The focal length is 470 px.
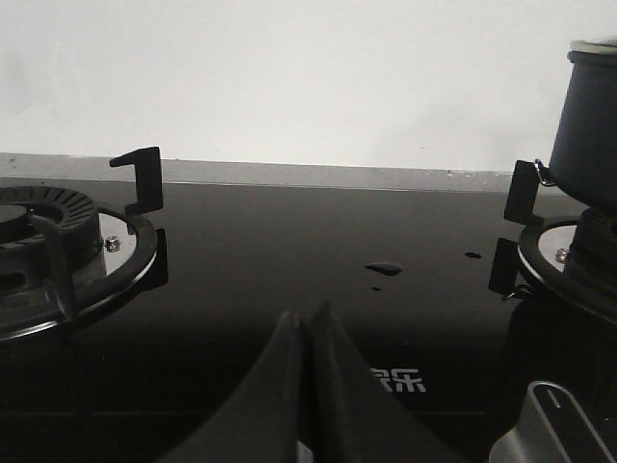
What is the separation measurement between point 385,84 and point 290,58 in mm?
109

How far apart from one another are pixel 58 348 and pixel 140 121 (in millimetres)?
341

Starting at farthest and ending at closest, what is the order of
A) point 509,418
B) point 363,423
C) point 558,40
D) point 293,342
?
1. point 558,40
2. point 509,418
3. point 293,342
4. point 363,423

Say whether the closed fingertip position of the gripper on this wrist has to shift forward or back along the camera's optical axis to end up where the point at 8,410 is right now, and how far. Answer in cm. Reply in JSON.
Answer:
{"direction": "forward", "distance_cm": 8.7}

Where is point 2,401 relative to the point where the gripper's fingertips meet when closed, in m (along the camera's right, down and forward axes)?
(-0.133, 0.049, 0.092)

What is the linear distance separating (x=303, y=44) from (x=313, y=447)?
46.7 cm

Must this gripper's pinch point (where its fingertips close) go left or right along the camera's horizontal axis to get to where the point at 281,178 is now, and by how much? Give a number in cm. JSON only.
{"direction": "left", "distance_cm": 2.9}

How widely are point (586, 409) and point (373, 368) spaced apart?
97 millimetres

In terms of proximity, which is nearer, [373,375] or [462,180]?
[373,375]

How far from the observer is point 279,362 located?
0.287 ft

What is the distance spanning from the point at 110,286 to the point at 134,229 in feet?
0.250

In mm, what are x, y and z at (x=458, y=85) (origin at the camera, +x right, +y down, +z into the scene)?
(168, -143, 537)

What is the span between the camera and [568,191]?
0.982 feet

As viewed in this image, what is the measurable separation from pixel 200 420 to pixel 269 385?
144 mm

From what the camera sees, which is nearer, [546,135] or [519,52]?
[519,52]

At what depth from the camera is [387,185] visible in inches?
19.95

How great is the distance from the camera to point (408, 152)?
0.565m

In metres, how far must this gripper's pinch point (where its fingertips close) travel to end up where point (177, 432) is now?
0.114

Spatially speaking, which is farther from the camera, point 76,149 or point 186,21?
point 76,149

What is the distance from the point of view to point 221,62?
1.676 feet

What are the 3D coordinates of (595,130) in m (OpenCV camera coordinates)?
(0.164, -0.047, 0.274)

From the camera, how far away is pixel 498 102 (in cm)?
54.8

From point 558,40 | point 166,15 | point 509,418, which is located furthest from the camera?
point 558,40

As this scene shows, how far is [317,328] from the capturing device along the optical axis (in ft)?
0.336

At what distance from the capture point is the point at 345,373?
84mm

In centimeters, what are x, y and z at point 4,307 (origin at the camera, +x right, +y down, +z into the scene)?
(-16.3, 5.1, 25.7)

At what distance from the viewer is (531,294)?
1.020ft
